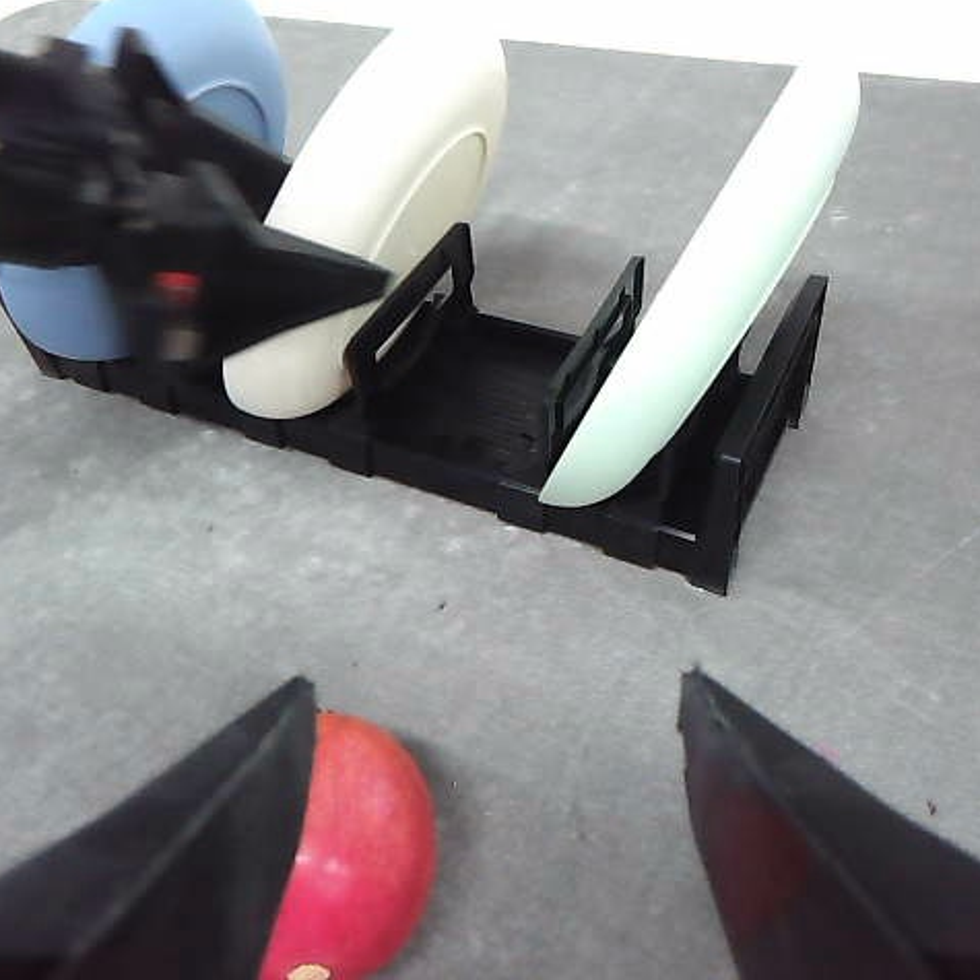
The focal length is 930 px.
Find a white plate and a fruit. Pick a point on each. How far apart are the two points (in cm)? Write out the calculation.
White plate: pixel (758, 221), depth ≈ 26.6 cm
Fruit: pixel (364, 865), depth ≈ 26.4 cm
Offset across the image ≈ 21.4 cm
Depth offset = 26.6 - 26.4 = 0.2 cm
Distance = sqrt(offset across the image^2 + depth offset^2) = sqrt(21.4^2 + 0.2^2) = 21.4 cm
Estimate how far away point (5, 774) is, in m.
0.361
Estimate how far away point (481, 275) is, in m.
0.546
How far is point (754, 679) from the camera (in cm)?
35.3
